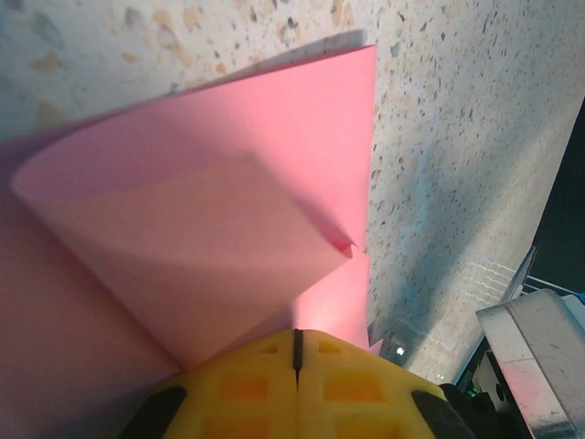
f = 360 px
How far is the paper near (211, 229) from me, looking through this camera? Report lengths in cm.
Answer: 6.3
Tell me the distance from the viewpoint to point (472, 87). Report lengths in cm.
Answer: 13.4
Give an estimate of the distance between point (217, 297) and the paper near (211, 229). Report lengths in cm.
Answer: 1.5
